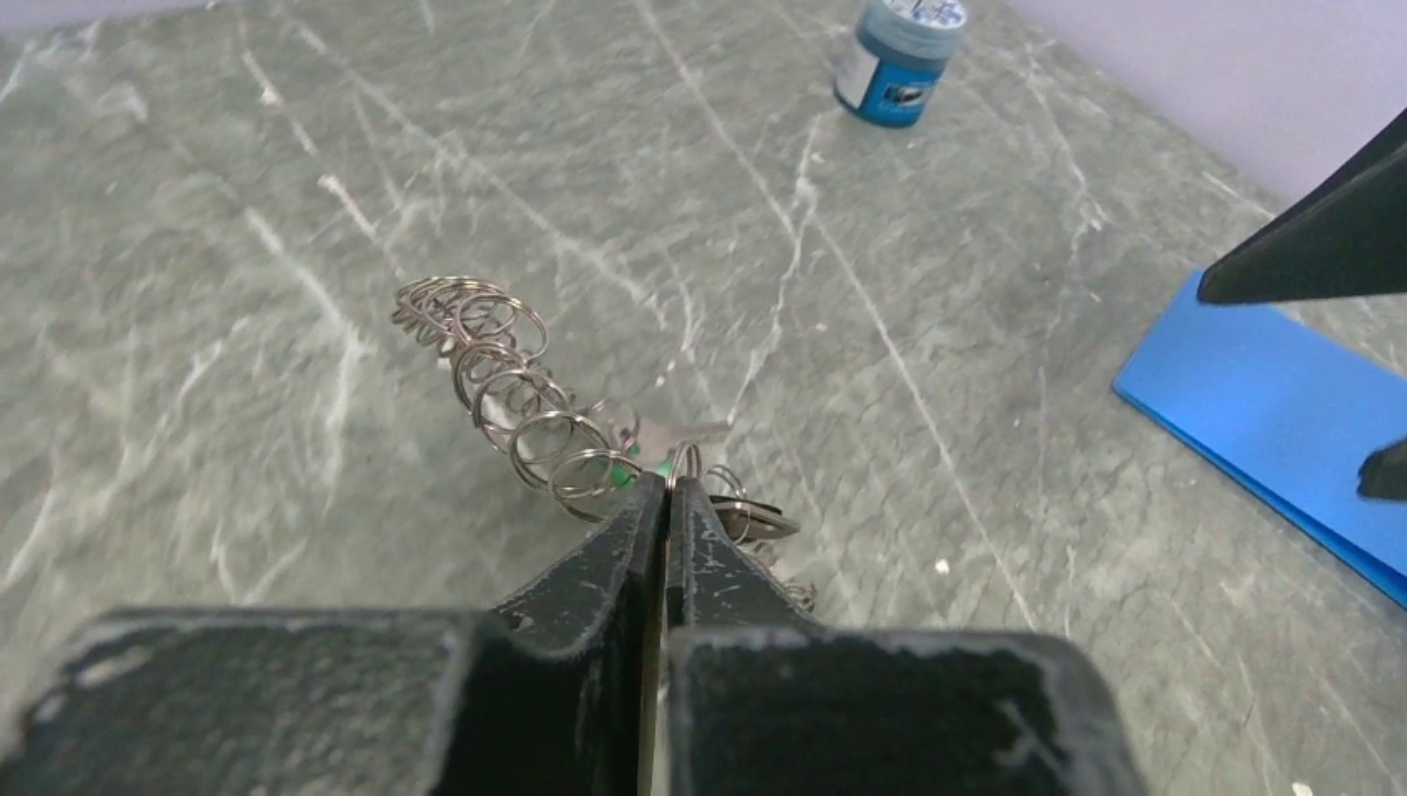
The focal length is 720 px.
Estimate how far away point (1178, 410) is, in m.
0.380
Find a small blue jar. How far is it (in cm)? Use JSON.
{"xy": [906, 40], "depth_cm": 43.5}
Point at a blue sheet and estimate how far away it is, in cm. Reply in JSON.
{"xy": [1258, 390], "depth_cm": 40.0}
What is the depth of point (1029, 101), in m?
0.549
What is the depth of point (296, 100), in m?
0.375
